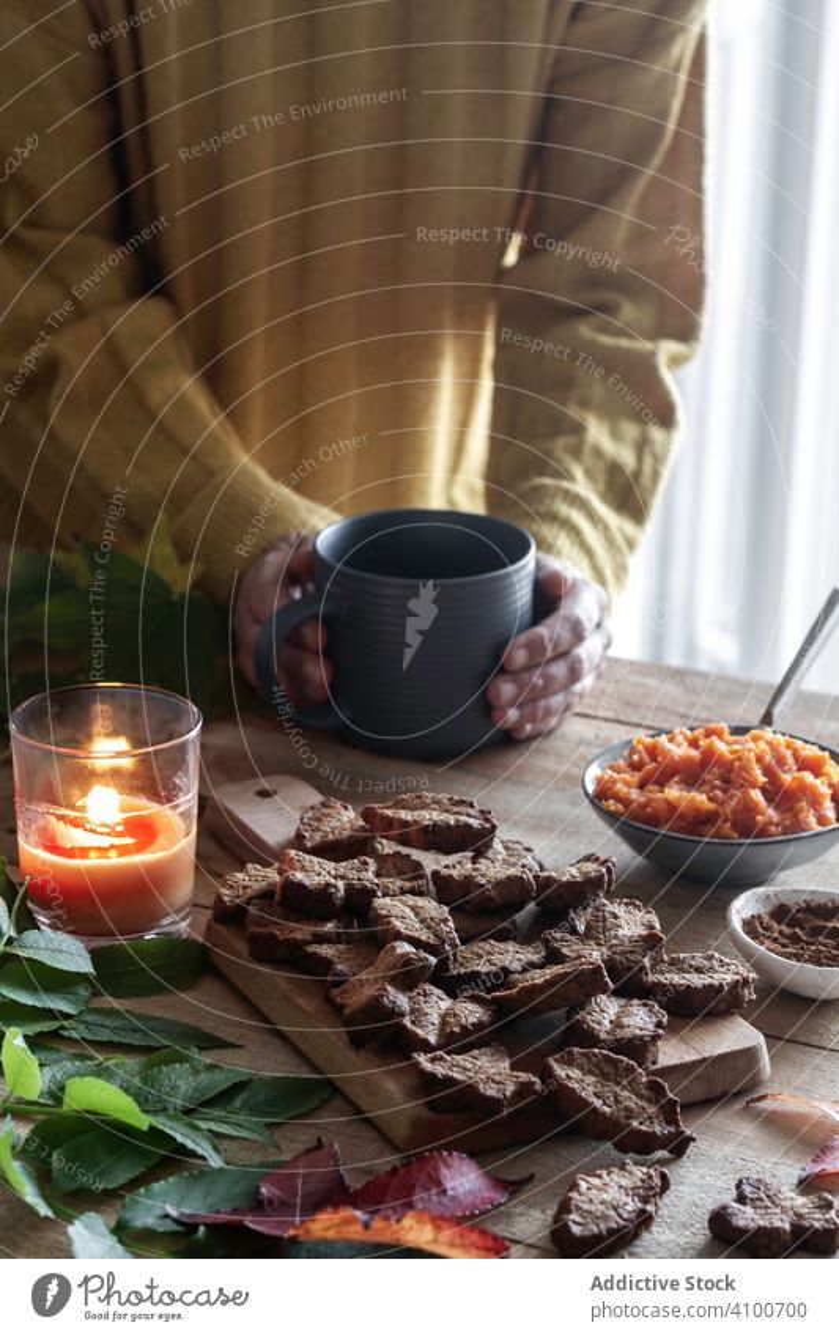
In this image, is the dark ceramic mug located at (410, 627) narrower than 7 cm?
1: No
2: Yes
1
In this image, is the glass candle holder located at (107, 809) narrower than 14 cm?
1: No
2: Yes
2
In this image, is the chocolate cookie located at (616, 1102) narrower than 6 cm?
1: Yes
2: No
1
camera to the glass candle holder located at (107, 809) distance pls
1: 88.6 cm
2: 43.6 cm
1
How big is the chocolate cookie located at (616, 1102) along its longest side?
1: 3.0 cm
2: 19.4 cm
3: 5.6 cm
4: 10.4 cm
3
wondering how long the glass candle holder located at (107, 809) is
1: 16.4 cm
2: 9.8 cm
3: 27.4 cm
2
